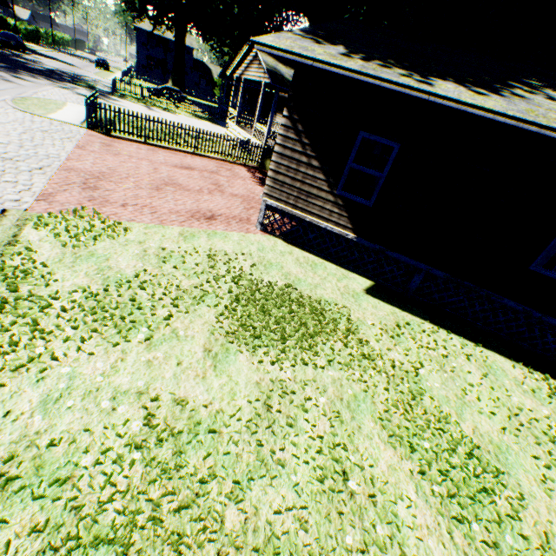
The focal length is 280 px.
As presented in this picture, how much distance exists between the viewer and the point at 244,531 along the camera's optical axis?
2.72 m

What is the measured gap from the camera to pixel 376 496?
3352 millimetres

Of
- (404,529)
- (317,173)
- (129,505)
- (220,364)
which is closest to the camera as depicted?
(129,505)

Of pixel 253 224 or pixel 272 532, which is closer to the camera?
pixel 272 532

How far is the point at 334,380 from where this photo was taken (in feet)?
15.3

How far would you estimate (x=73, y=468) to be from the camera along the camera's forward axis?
2.76 metres

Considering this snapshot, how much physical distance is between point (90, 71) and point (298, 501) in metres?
56.1

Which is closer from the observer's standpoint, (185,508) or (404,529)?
(185,508)

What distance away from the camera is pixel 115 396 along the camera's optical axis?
345 centimetres

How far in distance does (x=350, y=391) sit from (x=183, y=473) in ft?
8.83

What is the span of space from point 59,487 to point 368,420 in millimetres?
3787

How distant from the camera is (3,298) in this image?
4156 millimetres

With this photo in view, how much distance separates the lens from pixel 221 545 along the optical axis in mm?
2615

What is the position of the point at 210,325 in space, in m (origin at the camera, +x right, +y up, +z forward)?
(-1.20, -0.84, 4.94)

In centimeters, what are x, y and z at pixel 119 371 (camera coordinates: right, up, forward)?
(-213, -126, 374)

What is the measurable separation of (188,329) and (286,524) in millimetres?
2955

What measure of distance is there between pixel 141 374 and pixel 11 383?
136cm

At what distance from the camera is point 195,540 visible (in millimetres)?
2557

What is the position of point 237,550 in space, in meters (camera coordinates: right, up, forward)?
(-0.37, -2.50, 2.56)

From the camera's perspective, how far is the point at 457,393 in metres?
5.27

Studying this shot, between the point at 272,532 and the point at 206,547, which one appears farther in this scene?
the point at 272,532

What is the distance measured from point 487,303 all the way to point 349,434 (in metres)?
6.01

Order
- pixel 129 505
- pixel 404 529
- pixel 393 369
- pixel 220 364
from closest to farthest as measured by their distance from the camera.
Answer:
1. pixel 129 505
2. pixel 404 529
3. pixel 220 364
4. pixel 393 369
